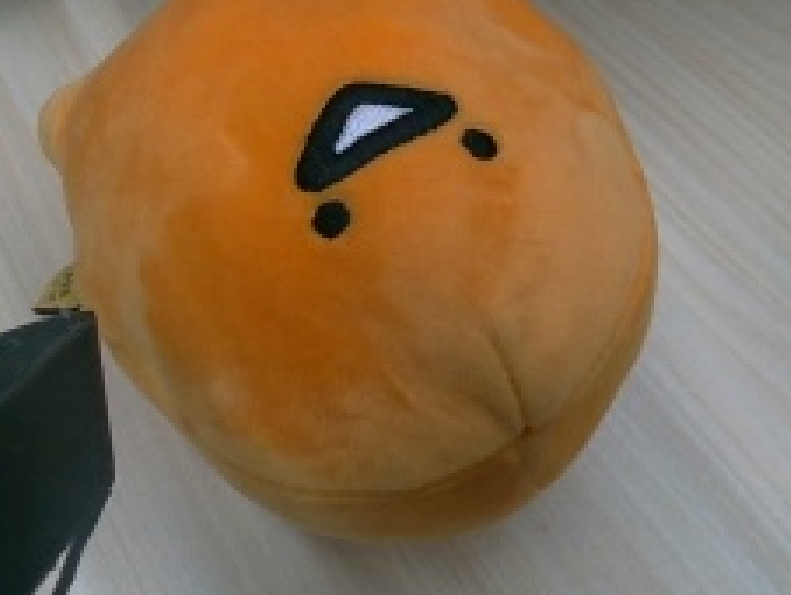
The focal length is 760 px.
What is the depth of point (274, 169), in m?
0.124
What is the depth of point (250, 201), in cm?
12.4
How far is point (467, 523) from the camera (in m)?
0.140
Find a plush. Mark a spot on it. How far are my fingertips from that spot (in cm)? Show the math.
Where the fingertips would meet: pixel (467, 341), depth ≈ 11.2 cm
Plush: pixel (341, 148), depth ≈ 12.3 cm
Ahead = object depth - fingertip depth = 12.3 - 11.2 = 1.1 cm
Right of the fingertips ≈ -2.0 cm
Down from the fingertips ≈ -3.0 cm
Total distance = sqrt(ahead^2 + right^2 + down^2) = sqrt(1.1^2 + (-2.0)^2 + (-3.0)^2) = 3.8 cm
